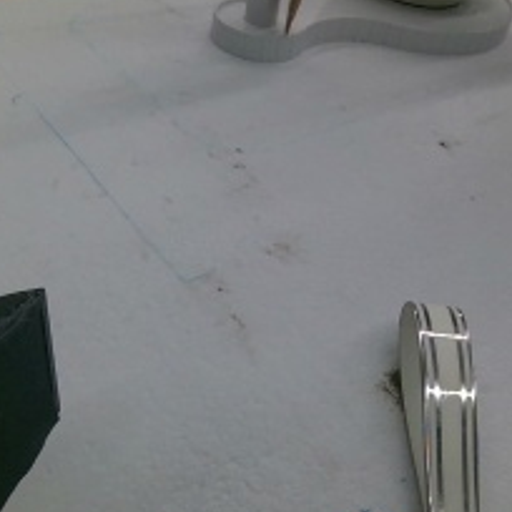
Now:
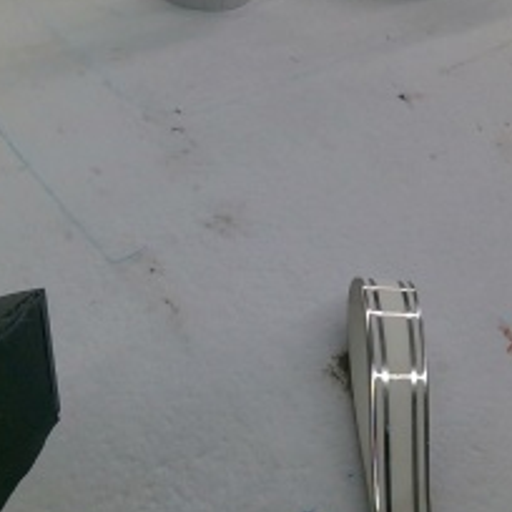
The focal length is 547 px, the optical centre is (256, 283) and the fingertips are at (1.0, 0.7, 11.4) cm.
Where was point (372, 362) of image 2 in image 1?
[425, 378]
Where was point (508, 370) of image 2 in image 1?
out of view
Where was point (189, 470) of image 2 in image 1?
[257, 467]
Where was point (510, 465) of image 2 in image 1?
out of view
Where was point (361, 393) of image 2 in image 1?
[413, 407]
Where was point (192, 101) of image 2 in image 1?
[251, 142]
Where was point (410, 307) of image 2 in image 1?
[459, 330]
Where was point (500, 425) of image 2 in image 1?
out of view
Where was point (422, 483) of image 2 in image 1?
[472, 488]
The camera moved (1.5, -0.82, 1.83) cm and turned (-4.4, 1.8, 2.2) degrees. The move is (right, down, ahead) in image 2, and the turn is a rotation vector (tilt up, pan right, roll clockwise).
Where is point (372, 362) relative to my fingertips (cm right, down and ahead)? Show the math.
Same point in image 1: (425, 378)
Lens distortion: small
Without the rotation = (425, 378) rotated by (4.4, -1.8, -2.2) degrees = (407, 328)
Parallax in x = 407 - 372 = 35 px
Pixels from centre = 407 - 256 = 151 px
Depth = (focal length · move right - pixels from centre · move ahead) / parallax = (547 · 1.5 - 151 · 1.83) / 35 = (820.5 - 276.33) / 35 = 544.17 / 35 = 15.5 cm
Right of the camera = (x - centre x) · depth / focal length = (372 - 256) · 15.5 / 547 = 3.3 cm
Down from the camera = (y - centre y) · depth / focal length = (362 - 283) · 15.5 / 547 = 2.2 cm
From the fingertips = (right, down, depth) - fingertips = (3.3, 2.2, 15.5) - (1.0, 0.7, 11.4) = (2.3, 1.5, 4.1) cm
Would closing now pinch that exact spot? no
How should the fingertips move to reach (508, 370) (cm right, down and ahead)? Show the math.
Same point in image 1: out of view, so can't triangulate
Depth ≈ 17.8 cm
Right of the camera = (x - centre x) · depth / focal length = (508 - 256) · 17.8 / 547 = 8.2 cm
Down from the camera = (y - centre y) · depth / focal length = (370 - 283) · 17.8 / 547 = 2.8 cm
From the fingertips = (right, down, depth) - fingertips = (8.2, 2.8, 17.8) - (1.0, 0.7, 11.4) = (7.2, 2.1, 6.4) cm
Would closing now pinch that exact spot? no
